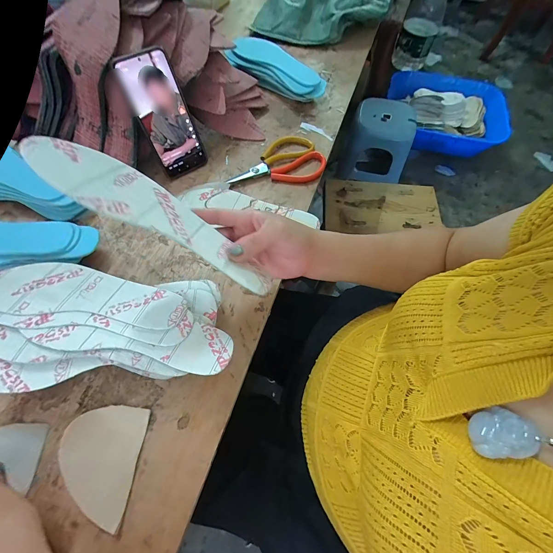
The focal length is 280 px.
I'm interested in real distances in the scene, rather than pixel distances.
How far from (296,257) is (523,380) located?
0.707 feet

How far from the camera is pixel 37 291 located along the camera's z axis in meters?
0.316

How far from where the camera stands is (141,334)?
296 millimetres

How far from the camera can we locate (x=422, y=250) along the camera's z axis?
0.365 meters

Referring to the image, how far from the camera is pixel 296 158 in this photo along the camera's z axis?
50.3 centimetres

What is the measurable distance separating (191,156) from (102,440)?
1.365 ft

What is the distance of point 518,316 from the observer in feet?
0.613

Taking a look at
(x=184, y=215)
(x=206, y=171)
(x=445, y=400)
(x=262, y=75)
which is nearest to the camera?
(x=445, y=400)

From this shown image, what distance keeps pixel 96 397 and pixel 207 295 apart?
0.550 feet

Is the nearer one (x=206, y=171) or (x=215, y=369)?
(x=215, y=369)

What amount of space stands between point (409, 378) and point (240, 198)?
353 millimetres

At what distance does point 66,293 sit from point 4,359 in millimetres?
82

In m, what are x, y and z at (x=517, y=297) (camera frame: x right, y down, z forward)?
(0.161, 0.014, 0.189)

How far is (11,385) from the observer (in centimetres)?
28.0

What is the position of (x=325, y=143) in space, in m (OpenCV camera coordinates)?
(0.093, -0.253, 0.536)

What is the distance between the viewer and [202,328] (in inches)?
12.24

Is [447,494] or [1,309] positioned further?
[1,309]

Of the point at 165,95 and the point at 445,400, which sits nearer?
the point at 445,400

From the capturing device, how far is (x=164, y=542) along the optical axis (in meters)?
0.264

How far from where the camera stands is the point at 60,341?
0.946ft

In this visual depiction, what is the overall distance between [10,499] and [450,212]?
1704 mm

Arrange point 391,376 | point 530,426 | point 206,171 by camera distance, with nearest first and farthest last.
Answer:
point 530,426, point 391,376, point 206,171

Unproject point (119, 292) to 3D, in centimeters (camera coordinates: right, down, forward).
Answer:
(-18.0, 1.8, 32.4)
